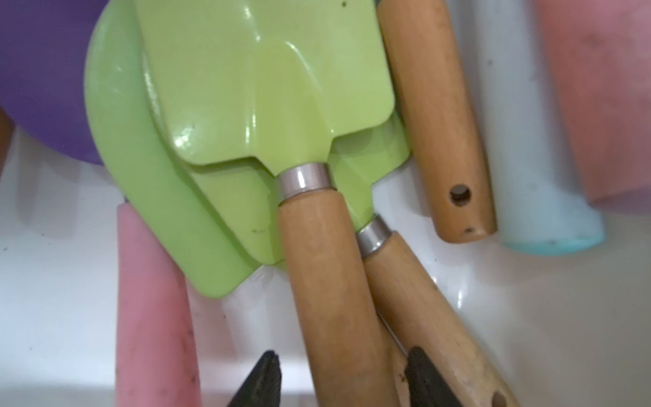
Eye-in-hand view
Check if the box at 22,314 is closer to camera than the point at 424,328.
nope
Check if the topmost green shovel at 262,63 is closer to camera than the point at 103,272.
yep
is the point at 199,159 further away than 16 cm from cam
nope
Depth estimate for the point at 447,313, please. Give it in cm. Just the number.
10.2
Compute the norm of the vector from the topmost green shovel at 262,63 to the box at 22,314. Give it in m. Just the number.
0.128
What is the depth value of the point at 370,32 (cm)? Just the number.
8.9
